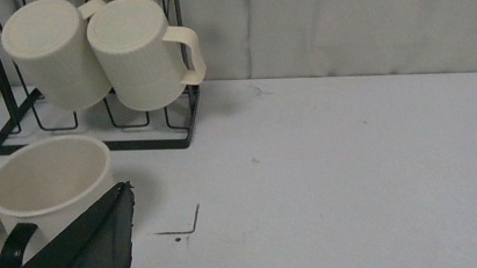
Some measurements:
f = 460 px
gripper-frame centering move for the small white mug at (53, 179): left: 19.7 cm, down: 21.2 cm
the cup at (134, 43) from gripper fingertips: 35.6 cm
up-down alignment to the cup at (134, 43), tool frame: down: 11.4 cm
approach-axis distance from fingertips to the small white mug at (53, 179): 23.5 cm
